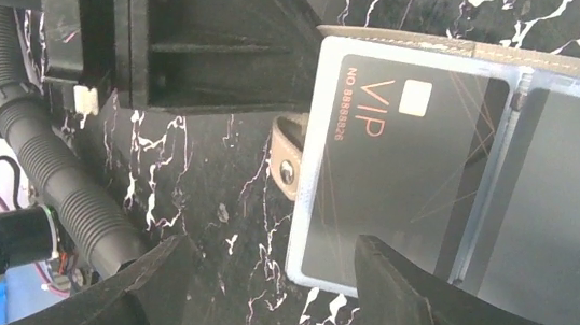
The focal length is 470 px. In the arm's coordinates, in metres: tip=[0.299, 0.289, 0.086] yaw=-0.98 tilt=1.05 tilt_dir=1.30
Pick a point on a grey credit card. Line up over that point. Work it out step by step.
Grey credit card: pixel (405, 117)
Going straight down, the gripper lands at: (337, 227)
Gap right in the picture ≈ 0.020 m
Gap up in the picture ≈ 0.039 m
Picture right, in the arm's axes = (cos(yaw), sin(yaw)) = (cos(-0.98), sin(-0.98)) = (0.557, -0.830)
Picture up, in the arm's axes = (-sin(yaw), cos(yaw)) = (0.830, 0.557)
Move = gap right · picture right + gap up · picture up = 0.020 · (0.557, -0.830) + 0.039 · (0.830, 0.557) = (0.044, 0.005) m
Goal = tip + move = (0.299, 0.289) + (0.044, 0.005) = (0.343, 0.294) m
Length of the move = √(0.044² + 0.005²) = 0.044 m
Lined up already (within 0.02 m)? 0.044 ≥ 0.02, so no
